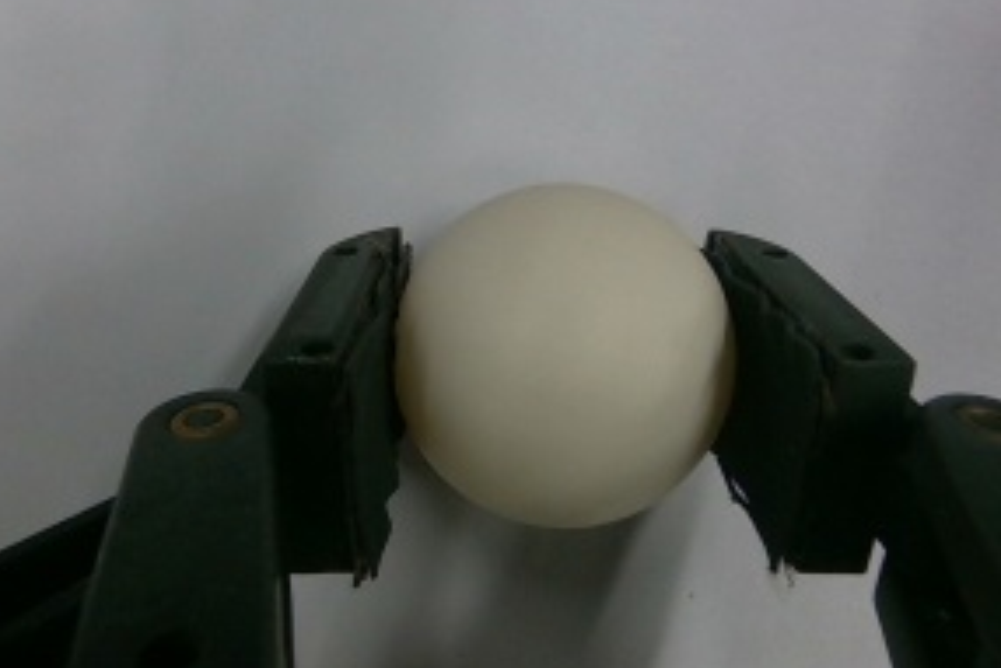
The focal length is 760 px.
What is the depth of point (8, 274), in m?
0.107
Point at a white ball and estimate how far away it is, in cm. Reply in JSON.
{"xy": [561, 330], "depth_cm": 6.6}
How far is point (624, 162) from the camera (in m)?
0.120
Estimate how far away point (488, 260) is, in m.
0.070
